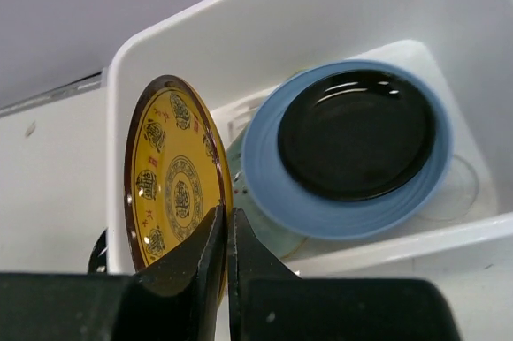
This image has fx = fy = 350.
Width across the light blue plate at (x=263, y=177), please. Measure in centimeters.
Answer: My estimate is 20cm.
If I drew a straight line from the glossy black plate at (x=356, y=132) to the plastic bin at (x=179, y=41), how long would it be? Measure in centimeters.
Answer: That's roughly 21cm.
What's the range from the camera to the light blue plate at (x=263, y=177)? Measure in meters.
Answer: Approximately 0.36m.
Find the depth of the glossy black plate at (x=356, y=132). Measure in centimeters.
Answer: Approximately 33cm.
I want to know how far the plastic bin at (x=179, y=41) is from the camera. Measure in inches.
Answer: The depth is 15in.
